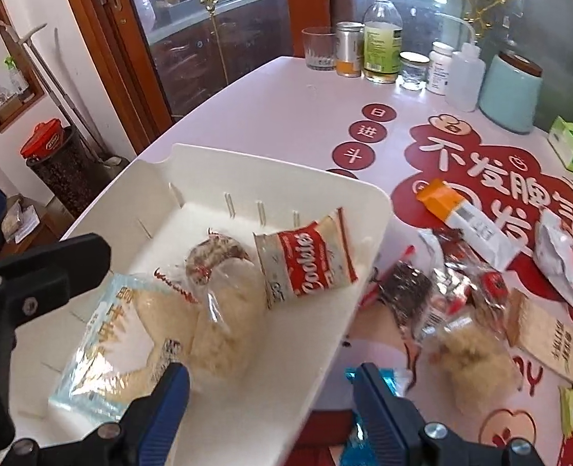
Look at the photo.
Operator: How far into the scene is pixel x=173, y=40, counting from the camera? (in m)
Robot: Close to 0.821 m.
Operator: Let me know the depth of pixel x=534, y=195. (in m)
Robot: Around 0.347 m.
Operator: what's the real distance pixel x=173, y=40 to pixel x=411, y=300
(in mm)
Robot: That's roughly 995 mm.
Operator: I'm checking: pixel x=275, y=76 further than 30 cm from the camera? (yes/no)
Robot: Yes.
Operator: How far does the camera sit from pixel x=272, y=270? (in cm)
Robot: It's 24.5 cm away.
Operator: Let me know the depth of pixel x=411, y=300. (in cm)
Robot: It's about 25.2 cm away.
